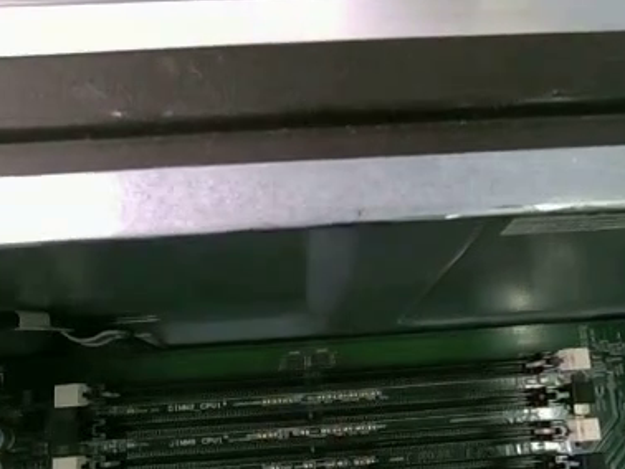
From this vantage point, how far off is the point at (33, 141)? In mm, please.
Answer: Looks like 64 millimeters.
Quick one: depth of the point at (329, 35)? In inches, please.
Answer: I'd estimate 10.1 inches.
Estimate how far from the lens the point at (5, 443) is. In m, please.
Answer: Roughly 0.193 meters.
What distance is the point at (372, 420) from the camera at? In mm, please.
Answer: Maybe 200 millimeters.
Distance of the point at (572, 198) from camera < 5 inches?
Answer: Yes.
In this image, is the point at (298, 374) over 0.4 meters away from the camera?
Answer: No.
